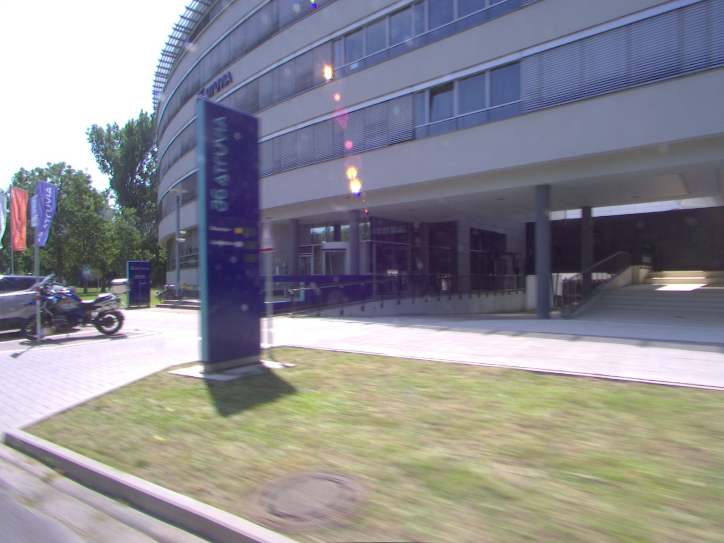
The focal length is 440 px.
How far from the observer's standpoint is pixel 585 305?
49.8 feet

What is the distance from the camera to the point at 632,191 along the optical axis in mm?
15268

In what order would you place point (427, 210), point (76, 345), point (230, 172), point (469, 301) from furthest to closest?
point (469, 301) → point (427, 210) → point (76, 345) → point (230, 172)

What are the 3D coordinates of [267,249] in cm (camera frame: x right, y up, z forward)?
(-169, 38, 802)

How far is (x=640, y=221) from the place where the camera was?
94.4 ft

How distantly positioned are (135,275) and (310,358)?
53.6 ft

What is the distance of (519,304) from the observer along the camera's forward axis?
96.3ft

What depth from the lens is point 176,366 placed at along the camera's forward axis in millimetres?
7223

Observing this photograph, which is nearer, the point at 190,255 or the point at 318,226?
the point at 318,226

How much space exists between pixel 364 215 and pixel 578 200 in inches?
366

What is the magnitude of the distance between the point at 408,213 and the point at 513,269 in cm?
1186

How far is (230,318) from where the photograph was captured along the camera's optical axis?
6711 millimetres

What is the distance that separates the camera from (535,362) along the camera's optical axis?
670cm

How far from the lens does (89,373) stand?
706 centimetres

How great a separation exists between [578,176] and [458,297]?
10.3 metres

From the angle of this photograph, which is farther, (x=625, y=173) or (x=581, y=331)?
(x=625, y=173)

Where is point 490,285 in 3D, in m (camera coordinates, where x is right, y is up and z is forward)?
(8.83, -0.92, 30.19)

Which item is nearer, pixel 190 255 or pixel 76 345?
pixel 76 345

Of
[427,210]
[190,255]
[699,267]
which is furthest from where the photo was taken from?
[190,255]

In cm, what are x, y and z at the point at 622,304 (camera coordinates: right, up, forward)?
(1006, -121, 1669)

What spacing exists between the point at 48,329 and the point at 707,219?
32938mm

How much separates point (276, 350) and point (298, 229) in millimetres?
14647

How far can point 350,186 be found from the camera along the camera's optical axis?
18761mm
